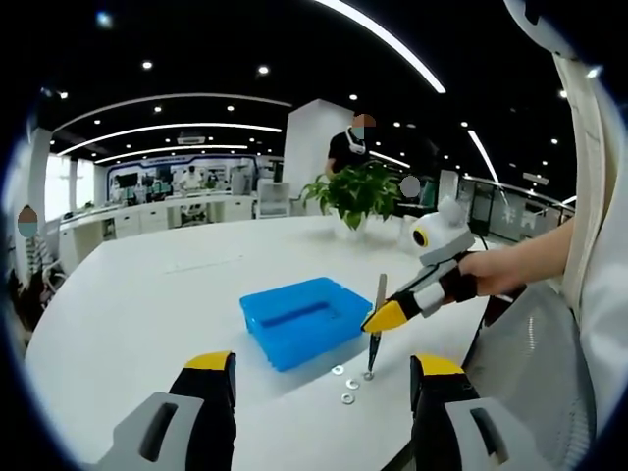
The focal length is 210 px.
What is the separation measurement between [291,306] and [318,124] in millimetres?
3248

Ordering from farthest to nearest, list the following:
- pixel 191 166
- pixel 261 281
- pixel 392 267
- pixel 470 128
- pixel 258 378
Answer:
pixel 191 166 → pixel 470 128 → pixel 392 267 → pixel 261 281 → pixel 258 378

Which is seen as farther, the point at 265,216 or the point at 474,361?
the point at 265,216

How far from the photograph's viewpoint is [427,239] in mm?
240

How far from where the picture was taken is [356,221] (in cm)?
76.7

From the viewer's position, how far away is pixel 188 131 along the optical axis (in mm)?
3769

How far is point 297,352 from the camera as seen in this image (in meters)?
0.232

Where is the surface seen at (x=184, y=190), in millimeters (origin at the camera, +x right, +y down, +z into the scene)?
(-3406, -1570, 3985)

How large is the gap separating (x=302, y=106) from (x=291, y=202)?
1909 millimetres

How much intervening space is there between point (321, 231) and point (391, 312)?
78.5 cm

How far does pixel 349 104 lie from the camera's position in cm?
294.2

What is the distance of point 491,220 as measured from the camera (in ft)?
13.152

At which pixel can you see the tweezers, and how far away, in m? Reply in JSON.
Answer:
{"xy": [373, 345], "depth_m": 0.228}

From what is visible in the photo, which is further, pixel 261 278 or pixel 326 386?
pixel 261 278

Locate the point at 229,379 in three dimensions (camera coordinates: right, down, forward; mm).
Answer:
(-46, 59, 78)

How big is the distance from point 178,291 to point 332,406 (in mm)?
378

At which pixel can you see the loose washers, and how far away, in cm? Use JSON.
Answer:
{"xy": [352, 384], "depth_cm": 21.7}

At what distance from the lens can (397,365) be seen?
0.811 ft

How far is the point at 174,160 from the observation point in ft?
12.754
